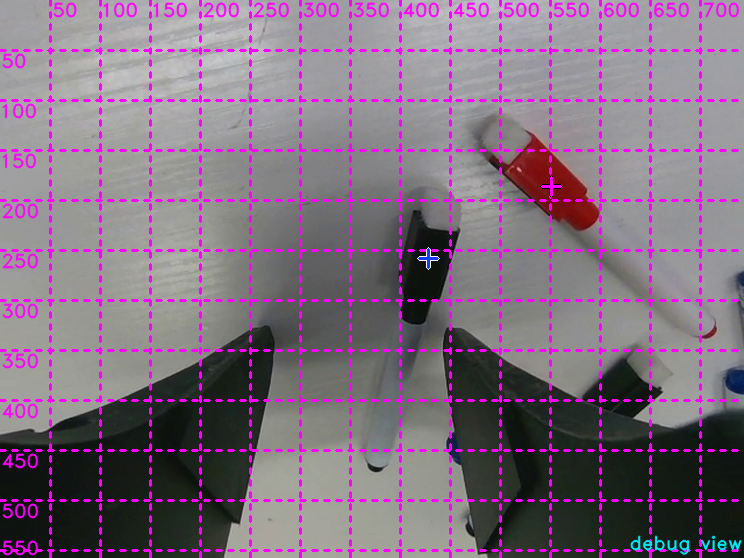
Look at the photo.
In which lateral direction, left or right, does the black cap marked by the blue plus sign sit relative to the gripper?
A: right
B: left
A: right

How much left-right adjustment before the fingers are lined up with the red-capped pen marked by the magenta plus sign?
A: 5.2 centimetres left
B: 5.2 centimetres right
B: 5.2 centimetres right

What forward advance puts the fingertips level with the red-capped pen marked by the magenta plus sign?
1.3 centimetres

